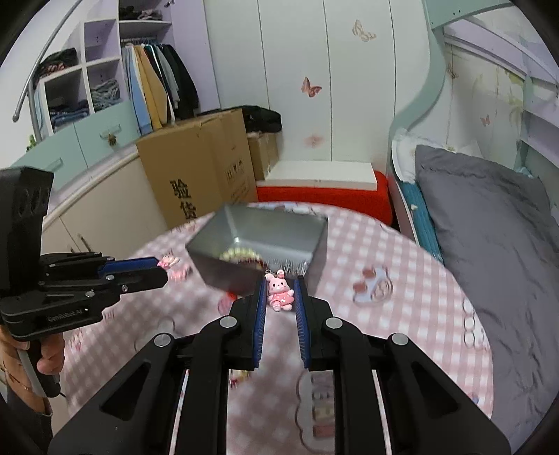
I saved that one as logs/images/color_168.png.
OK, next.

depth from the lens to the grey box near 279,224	28 cm
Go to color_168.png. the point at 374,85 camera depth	98 cm
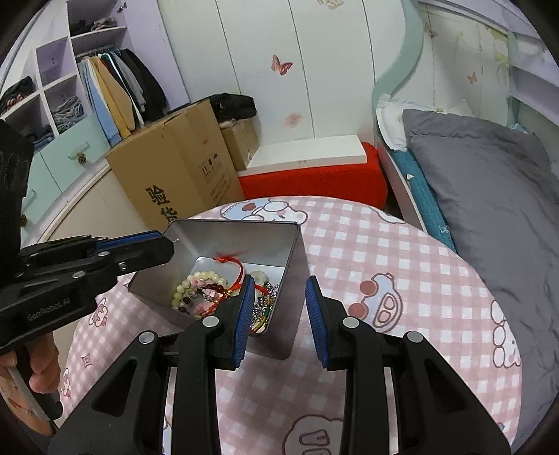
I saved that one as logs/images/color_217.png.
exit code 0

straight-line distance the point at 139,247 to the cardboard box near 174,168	70 cm
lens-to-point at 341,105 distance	108 cm
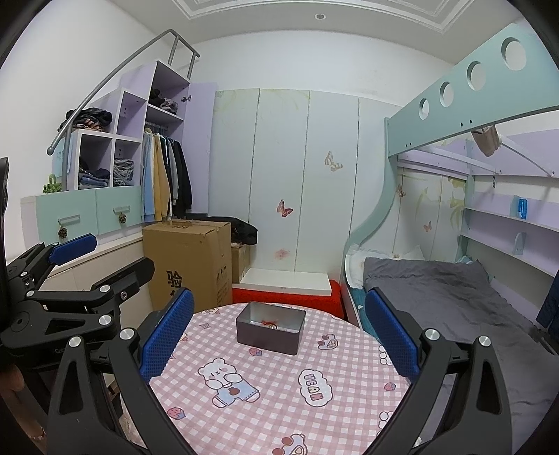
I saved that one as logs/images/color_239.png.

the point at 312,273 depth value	171 cm
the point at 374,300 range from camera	10 cm
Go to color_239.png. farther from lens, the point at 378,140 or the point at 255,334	the point at 378,140
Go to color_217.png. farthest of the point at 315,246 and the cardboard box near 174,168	the cardboard box near 174,168
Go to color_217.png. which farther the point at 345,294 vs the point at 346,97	the point at 346,97
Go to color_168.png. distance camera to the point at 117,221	80 cm
